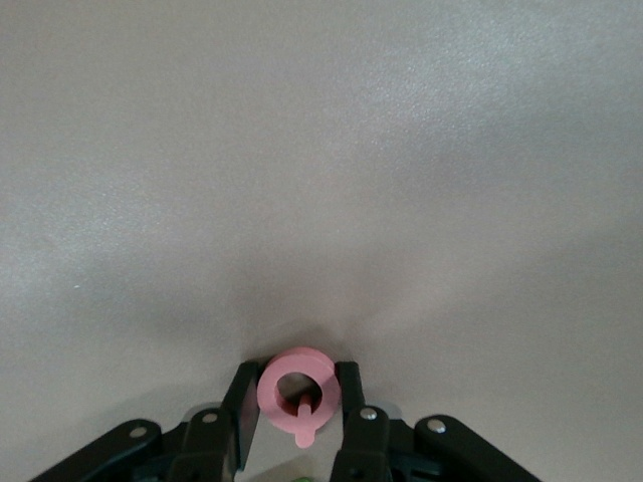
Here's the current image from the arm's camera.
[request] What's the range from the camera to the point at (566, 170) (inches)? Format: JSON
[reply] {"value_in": 5.8}
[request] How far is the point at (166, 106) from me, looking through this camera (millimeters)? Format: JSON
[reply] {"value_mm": 144}
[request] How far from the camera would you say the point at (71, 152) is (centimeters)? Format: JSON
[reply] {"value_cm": 14.7}
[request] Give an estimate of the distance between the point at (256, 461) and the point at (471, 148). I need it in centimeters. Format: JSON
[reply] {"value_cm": 15.3}
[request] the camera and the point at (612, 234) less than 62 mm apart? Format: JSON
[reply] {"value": false}
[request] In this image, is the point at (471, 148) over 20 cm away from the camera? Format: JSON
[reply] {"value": false}
